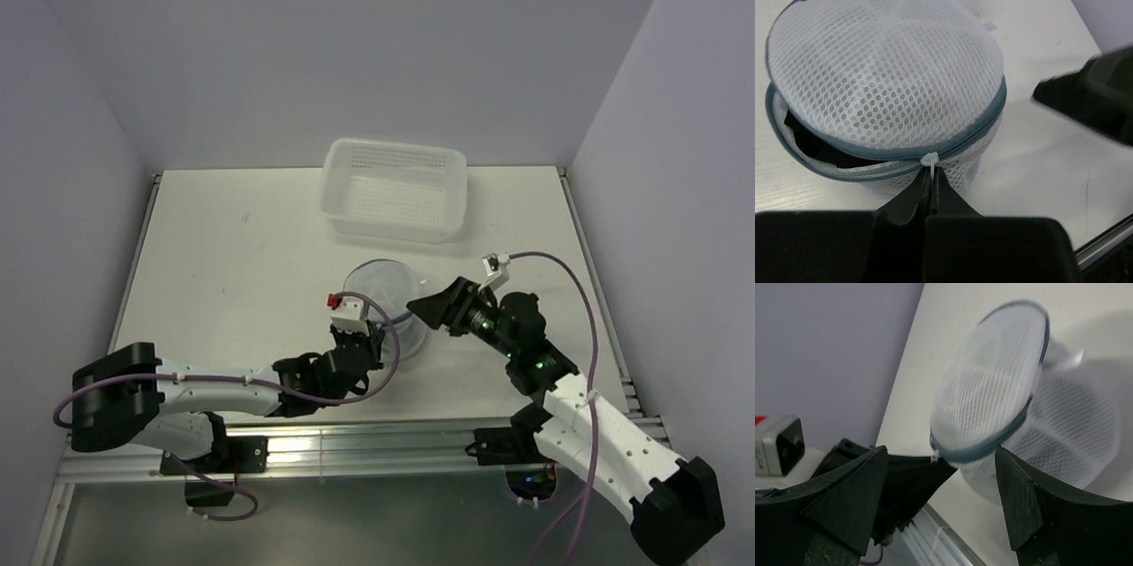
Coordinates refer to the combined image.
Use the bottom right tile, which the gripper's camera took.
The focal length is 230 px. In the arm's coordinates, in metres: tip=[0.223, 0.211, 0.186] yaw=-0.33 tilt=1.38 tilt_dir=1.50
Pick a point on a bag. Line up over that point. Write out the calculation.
Bag: at (991, 395)
Going straight down, the gripper lands at: (1079, 476)
Gap right in the picture ≈ 0.021 m (measured parallel to the ground, though from here the point appears left of the landing spot)
Gap up in the picture ≈ 0.041 m
Picture right, in the arm's axes = (cos(yaw), sin(yaw)) = (cos(-0.33), sin(-0.33)) = (0.946, -0.324)
Picture up, in the arm's axes = (-sin(yaw), cos(yaw)) = (0.324, 0.946)
Move = gap right × picture right + gap up × picture up = 0.021 × (0.946, -0.324) + 0.041 × (0.324, 0.946) = (0.033, 0.032) m
New position = tip + move = (0.223, 0.211) + (0.033, 0.032) = (0.256, 0.243) m
Distance to move = √(0.033² + 0.032²) = 0.046 m
Lined up to begin with (within 0.02 m)? 0.046 ≥ 0.02, so no
